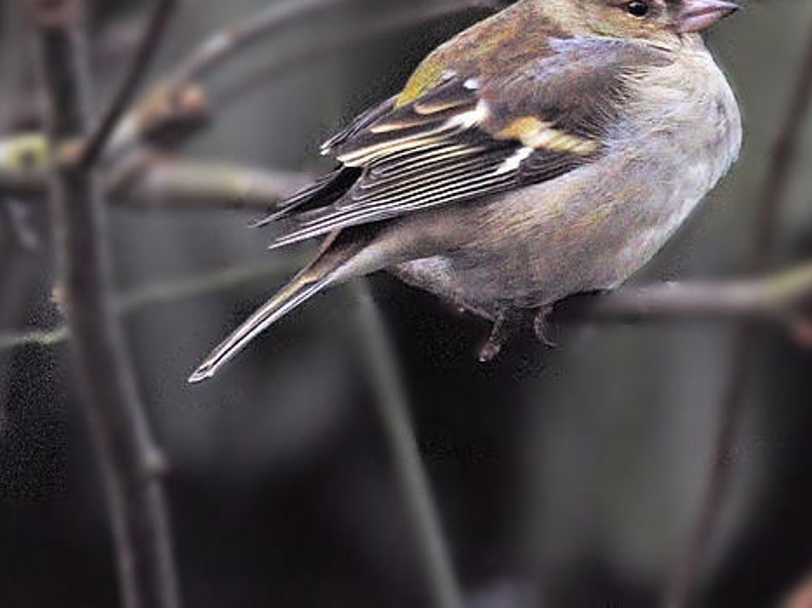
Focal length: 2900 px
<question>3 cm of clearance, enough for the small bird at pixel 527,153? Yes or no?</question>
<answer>no</answer>
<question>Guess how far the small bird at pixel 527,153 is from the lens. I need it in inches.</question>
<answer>22</answer>
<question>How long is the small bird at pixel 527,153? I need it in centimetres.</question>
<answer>13</answer>
